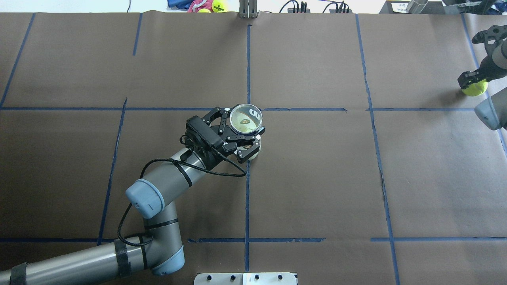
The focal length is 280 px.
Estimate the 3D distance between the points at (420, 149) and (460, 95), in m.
0.259
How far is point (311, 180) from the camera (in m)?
0.819
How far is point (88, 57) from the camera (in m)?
0.967
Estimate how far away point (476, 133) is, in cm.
87.0
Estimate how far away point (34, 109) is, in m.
0.891
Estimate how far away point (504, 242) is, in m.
0.762
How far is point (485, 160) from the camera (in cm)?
84.8
